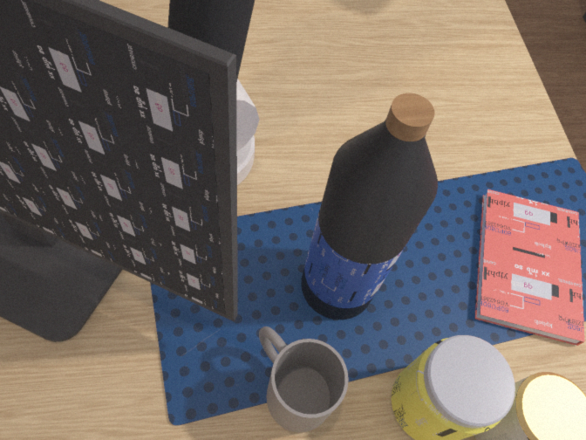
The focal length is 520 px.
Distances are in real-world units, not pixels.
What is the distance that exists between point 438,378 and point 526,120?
19.62 inches

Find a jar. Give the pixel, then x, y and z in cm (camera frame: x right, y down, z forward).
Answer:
(453, 390), at (14.0, 14.9, 44.8)

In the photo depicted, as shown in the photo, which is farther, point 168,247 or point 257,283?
point 257,283

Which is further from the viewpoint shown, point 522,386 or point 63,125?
point 522,386

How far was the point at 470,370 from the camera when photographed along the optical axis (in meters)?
0.458

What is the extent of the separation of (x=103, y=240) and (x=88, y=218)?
0.119 ft

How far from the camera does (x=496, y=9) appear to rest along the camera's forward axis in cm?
91.0

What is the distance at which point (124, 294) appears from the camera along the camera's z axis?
1.942 ft

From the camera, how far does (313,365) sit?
55.1 centimetres

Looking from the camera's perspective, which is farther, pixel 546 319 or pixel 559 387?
pixel 546 319

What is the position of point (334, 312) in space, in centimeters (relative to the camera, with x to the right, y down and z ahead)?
(4.6, 10.3, 57.7)

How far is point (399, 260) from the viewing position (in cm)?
64.3

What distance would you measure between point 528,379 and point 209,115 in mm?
398

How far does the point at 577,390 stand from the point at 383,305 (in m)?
0.216

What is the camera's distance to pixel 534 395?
0.466m

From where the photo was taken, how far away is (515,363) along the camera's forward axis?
594 mm

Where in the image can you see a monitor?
(71, 157)

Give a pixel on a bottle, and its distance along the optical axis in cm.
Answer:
(370,209), 39.3 cm

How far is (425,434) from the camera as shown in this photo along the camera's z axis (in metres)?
0.501

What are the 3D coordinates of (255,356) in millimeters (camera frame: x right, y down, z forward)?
(-42, 150, 568)

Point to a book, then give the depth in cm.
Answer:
(530, 268), 63.6 cm
